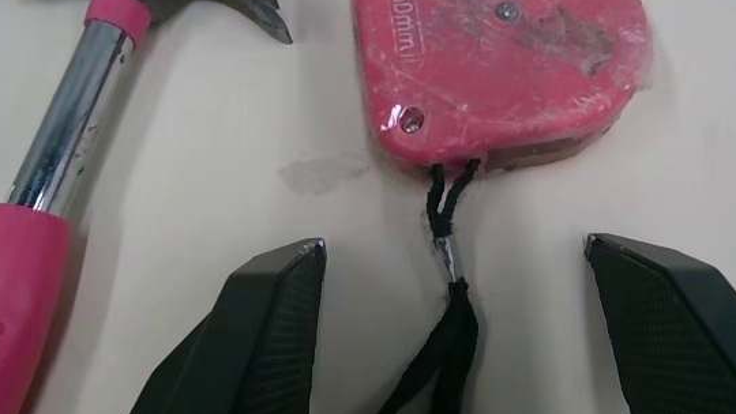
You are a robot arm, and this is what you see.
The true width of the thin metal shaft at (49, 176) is 1 cm.
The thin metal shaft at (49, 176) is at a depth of 11 cm.
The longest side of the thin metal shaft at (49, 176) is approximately 4 cm.
